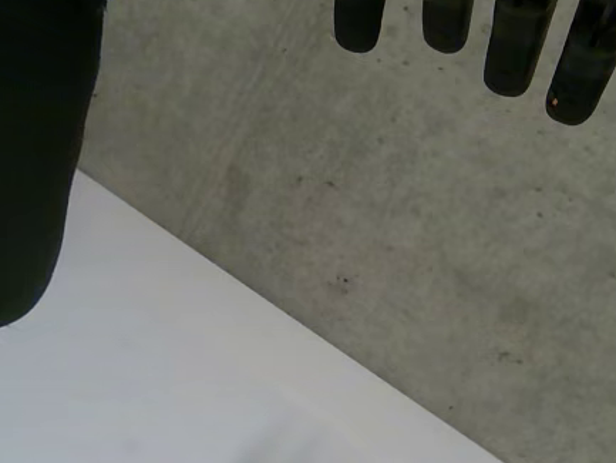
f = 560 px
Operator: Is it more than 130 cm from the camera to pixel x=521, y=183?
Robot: no
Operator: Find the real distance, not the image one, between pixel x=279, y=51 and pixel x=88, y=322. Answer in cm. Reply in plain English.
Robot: The distance of pixel x=279, y=51 from pixel x=88, y=322 is about 38.8 cm.
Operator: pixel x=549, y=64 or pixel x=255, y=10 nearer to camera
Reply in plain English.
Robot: Of pixel x=255, y=10 and pixel x=549, y=64, the one nearer the lens is pixel x=549, y=64.
